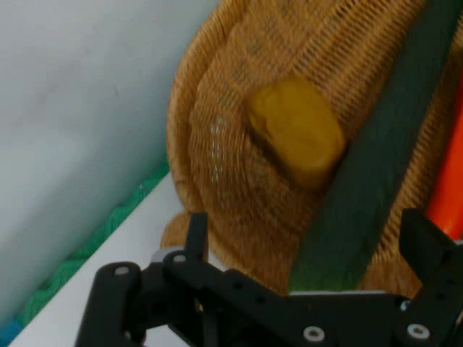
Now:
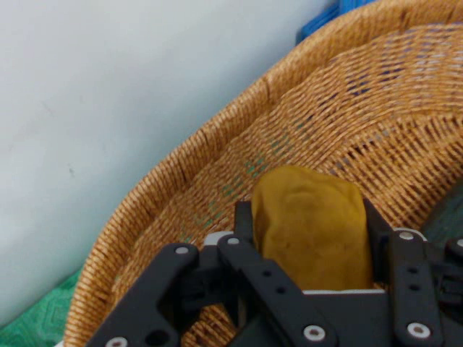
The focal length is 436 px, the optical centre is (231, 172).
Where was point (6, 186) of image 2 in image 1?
[70, 105]
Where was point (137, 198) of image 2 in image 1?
[195, 48]
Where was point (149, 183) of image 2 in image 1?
[201, 36]
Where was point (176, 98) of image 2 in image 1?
[188, 18]
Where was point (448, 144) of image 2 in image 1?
out of view
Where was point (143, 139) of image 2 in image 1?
[167, 59]
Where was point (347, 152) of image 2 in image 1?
[339, 9]
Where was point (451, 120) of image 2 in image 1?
out of view
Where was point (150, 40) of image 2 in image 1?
out of view
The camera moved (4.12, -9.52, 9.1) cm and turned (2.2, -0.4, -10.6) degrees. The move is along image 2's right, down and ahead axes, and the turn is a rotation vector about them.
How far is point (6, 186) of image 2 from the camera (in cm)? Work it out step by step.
In image 1: (70, 105)
Lens distortion: small
Without the rotation = (70, 105) rotated by (-2.2, 0.4, 10.6) degrees = (88, 94)
Shift in y = 94 − 186 = -92 px
Pixels from centre = 94 − 172 = -78 px
Depth = (focal length × move down − pixels from centre × move ahead) / shift = (436 × (-9.52) − (-78) × 9.1) / (-92) = (-4150.72 − (-709.8)) / (-92) = -3440.92 / (-92) = 37.4 cm
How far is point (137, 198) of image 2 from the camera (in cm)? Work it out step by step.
In image 1: (195, 48)
Lens distortion: small
Without the rotation = (195, 48) rotated by (-2.2, 0.4, 10.6) degrees = (220, 62)
Shift in y = 62 − 198 = -136 px
Pixels from centre = 62 − 172 = -110 px
Depth = (focal length × move down − pixels from centre × move ahead) / shift = (436 × (-9.52) − (-110) × 9.1) / (-136) = (-4150.72 − (-1001)) / (-136) = -3149.72 / (-136) = 23.2 cm
